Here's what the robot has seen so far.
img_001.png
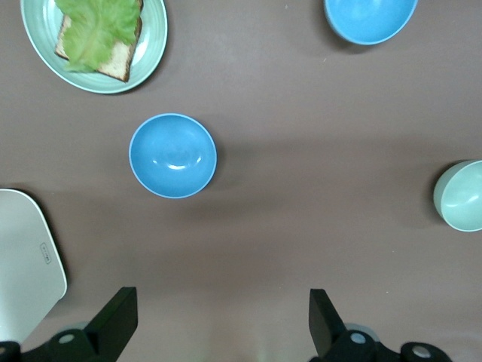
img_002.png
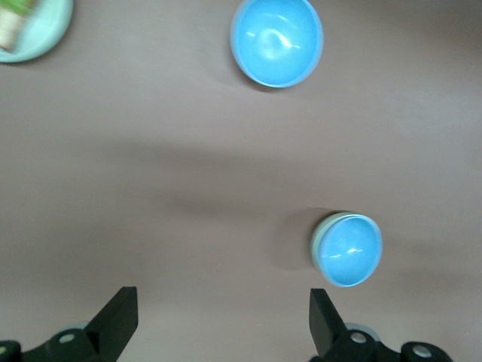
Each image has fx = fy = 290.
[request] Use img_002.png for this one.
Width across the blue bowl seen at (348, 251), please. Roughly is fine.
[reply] Best guess: 6 in.
